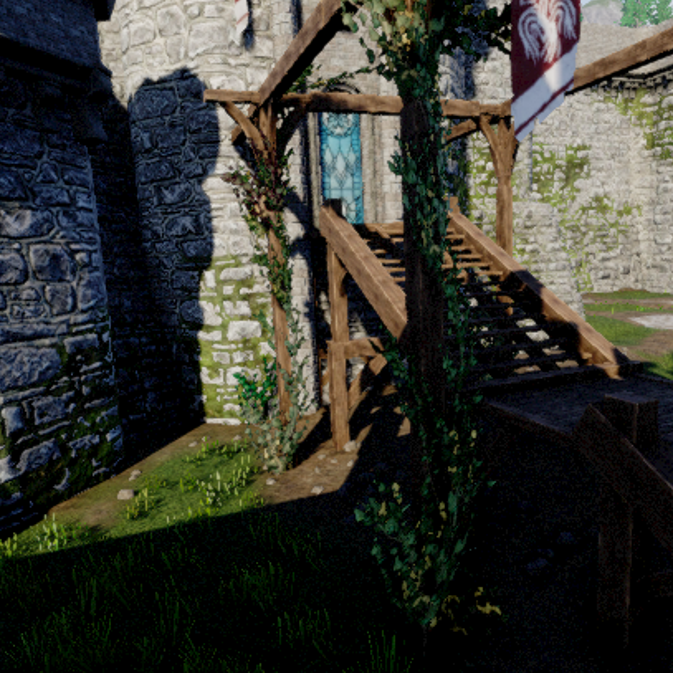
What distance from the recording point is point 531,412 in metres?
6.78

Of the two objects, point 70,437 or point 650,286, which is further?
point 650,286

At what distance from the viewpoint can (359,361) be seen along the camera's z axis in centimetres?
1583

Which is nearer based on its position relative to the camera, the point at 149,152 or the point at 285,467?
the point at 285,467

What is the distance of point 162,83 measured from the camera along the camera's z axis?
14.1 meters

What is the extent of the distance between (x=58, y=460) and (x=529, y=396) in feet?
29.2

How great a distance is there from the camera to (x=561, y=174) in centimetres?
3196

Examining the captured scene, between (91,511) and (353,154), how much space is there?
11.3 m

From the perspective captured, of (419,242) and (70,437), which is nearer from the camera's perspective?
(419,242)

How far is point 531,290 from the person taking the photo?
10.2 metres

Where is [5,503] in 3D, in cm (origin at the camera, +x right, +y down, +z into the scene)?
(-599, 303, 951)

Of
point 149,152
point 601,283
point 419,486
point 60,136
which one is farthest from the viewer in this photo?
point 601,283

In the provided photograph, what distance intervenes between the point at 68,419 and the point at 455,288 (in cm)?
869

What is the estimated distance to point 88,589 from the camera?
7286 millimetres

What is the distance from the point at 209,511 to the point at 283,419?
265cm

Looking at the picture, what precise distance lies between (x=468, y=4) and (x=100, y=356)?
31.3 ft

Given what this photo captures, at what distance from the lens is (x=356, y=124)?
15.2 m

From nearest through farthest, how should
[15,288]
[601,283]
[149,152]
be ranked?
[15,288] → [149,152] → [601,283]

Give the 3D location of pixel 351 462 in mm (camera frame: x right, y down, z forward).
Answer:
(317, 2733, 11438)

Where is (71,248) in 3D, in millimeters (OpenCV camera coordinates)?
(-5330, -1756, 10664)

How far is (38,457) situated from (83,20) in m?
8.44

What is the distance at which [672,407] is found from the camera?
263 inches

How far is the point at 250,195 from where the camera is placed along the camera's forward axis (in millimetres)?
10680
